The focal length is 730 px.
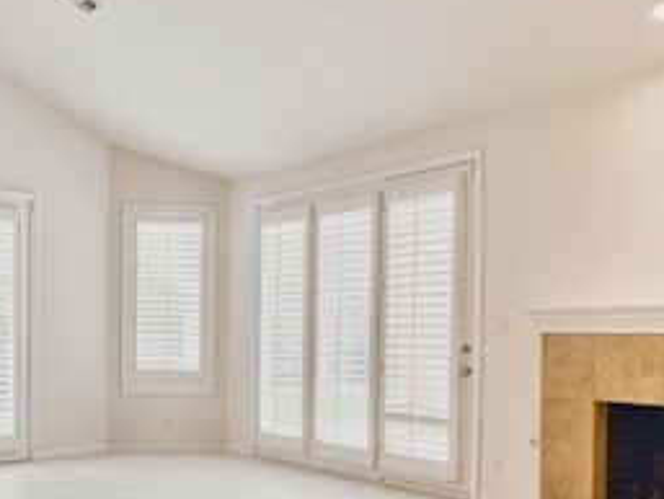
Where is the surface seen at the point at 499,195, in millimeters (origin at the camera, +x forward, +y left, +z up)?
(5190, -1213, 367)

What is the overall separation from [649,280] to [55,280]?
5511 millimetres

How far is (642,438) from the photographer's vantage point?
448 cm

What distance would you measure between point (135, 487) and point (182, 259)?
2.72 meters

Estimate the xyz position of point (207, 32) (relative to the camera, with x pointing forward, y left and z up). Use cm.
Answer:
(540, 80, 143)

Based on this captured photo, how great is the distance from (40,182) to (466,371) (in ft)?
14.7

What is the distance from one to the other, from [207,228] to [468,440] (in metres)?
3.86

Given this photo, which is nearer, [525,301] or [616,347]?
[616,347]

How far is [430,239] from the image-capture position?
564cm

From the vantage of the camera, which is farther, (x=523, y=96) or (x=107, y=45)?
(x=107, y=45)

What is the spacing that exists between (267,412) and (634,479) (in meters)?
3.75

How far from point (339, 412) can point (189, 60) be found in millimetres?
3020

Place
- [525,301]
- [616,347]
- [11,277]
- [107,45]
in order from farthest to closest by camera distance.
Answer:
1. [11,277]
2. [107,45]
3. [525,301]
4. [616,347]

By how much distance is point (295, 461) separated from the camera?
6752 mm

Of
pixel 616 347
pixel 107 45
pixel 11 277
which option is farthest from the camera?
pixel 11 277

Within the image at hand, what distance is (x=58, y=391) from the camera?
731 cm

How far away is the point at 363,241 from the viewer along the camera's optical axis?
247 inches

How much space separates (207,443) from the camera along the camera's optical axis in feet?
25.1

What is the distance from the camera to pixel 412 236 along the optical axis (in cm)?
578

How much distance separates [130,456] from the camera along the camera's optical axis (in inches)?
286

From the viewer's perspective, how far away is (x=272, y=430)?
7.06 meters

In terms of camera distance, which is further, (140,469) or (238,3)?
(140,469)

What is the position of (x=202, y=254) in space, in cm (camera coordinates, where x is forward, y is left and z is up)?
(784, 128, -10)
